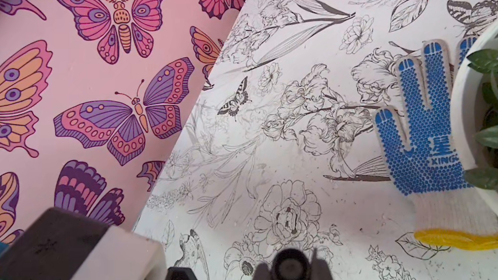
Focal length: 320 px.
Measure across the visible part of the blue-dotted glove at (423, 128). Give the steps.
True span ≈ 20.9 cm
Edges: (402, 61), (462, 247)
Span in the image = √((462 − 402)² + (247 − 61)²) = 195 px
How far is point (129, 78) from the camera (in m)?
0.681
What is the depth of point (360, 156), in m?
0.397
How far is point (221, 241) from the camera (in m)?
0.479
